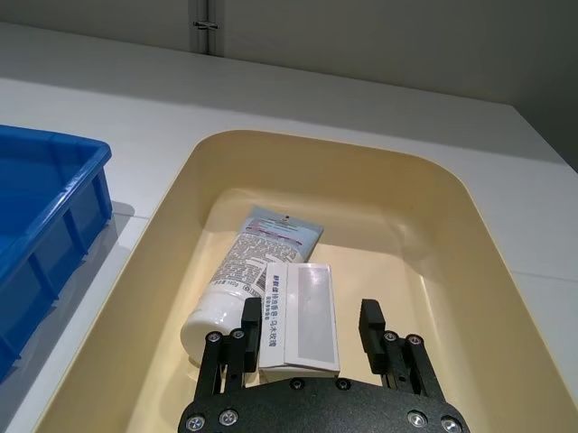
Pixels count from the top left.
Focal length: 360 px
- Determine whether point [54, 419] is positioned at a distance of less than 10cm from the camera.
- No
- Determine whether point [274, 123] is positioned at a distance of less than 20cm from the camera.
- No
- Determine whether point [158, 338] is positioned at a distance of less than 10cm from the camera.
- No
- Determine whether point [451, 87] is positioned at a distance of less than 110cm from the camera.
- Yes
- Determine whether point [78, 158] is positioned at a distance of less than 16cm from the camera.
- No
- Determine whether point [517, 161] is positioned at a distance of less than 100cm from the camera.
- Yes
